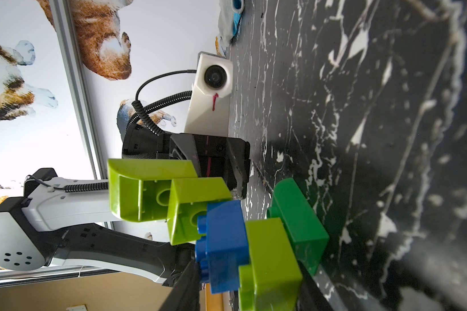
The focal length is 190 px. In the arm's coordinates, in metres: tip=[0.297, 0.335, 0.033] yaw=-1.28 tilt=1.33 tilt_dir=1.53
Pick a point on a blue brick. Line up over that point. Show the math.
Blue brick: at (222, 253)
Spot straight below the gripper: (306, 260)
Offset right in the image ~ 0.014 m (as if seen from straight overhead; perspective puts the point's pixel left of the landing spot)
Offset up in the image ~ 0.020 m
Image right, in the arm's axes = (cos(yaw), sin(yaw)) = (cos(-1.28), sin(-1.28)) = (0.287, -0.958)
Image up, in the arm's axes = (-sin(yaw), cos(yaw)) = (0.958, 0.287)
Move = offset right * image right + offset up * image up = 0.014 * (0.287, -0.958) + 0.020 * (0.958, 0.287) = (0.023, -0.008) m
New position = tip + move = (0.297, 0.335) + (0.023, -0.008) = (0.320, 0.327) m
Distance to move = sqrt(0.023**2 + (-0.008)**2) = 0.024 m
Lined up to begin with (within 0.02 m)? 0.024 >= 0.02, so no
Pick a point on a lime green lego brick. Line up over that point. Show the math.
Lime green lego brick: at (271, 277)
Spot straight below the gripper: (306, 260)
Offset right in the image ~ 0.027 m (as if seen from straight overhead; perspective puts the point's pixel left of the landing spot)
Offset up in the image ~ 0.016 m (as if seen from straight overhead; perspective puts the point's pixel below the landing spot)
Image right, in the arm's axes = (cos(yaw), sin(yaw)) = (cos(-1.28), sin(-1.28)) = (0.287, -0.958)
Image up, in the arm's axes = (-sin(yaw), cos(yaw)) = (0.958, 0.287)
Move = offset right * image right + offset up * image up = 0.027 * (0.287, -0.958) + 0.016 * (0.958, 0.287) = (0.023, -0.021) m
New position = tip + move = (0.297, 0.335) + (0.023, -0.021) = (0.320, 0.314) m
Distance to move = sqrt(0.023**2 + (-0.021)**2) = 0.031 m
Lined up to begin with (within 0.02 m)? 0.031 >= 0.02, so no
